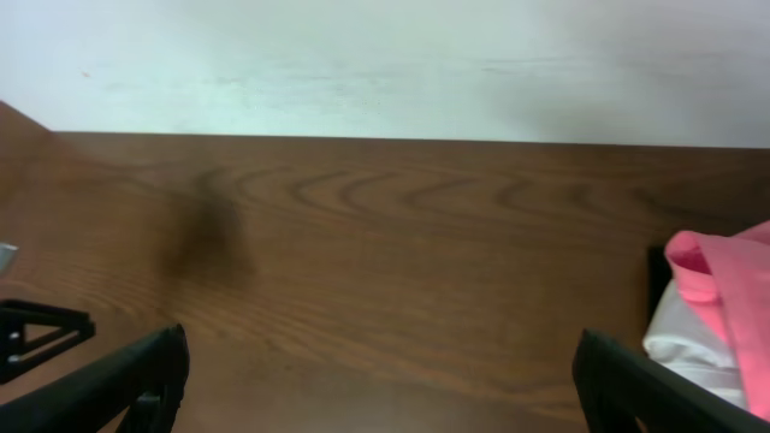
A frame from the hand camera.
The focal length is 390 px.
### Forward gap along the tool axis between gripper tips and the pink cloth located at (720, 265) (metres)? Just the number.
0.198

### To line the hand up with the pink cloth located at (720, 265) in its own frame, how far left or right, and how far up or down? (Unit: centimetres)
27.2 to the right and 9.6 down

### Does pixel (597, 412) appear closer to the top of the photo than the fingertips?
no

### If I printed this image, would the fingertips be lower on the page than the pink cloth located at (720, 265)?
yes

